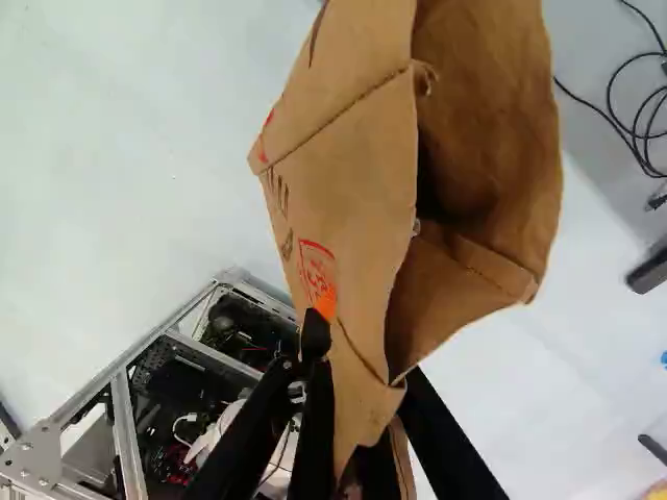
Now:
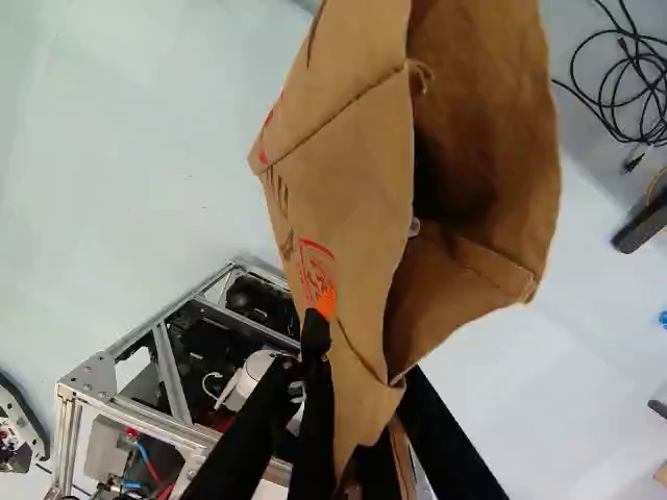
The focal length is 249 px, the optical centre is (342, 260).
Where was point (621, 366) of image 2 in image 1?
[616, 401]
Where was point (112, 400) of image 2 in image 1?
[54, 487]
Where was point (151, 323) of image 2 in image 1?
[110, 373]
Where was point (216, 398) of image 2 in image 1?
[188, 448]
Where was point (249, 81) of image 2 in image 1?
[245, 76]
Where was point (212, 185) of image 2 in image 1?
[197, 190]
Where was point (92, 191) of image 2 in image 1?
[63, 186]
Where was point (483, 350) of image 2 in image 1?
[479, 379]
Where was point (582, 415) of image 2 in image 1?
[570, 445]
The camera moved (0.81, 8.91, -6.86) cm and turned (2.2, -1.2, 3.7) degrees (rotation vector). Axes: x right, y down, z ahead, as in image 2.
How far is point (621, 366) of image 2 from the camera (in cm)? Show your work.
Same point in image 1: (616, 401)
Lens distortion: too large to triangulate
Depth by eye ≈ 93.2 cm
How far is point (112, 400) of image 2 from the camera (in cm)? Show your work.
Same point in image 1: (54, 487)
Lens distortion: too large to triangulate
Depth by eye ≈ 29.9 cm
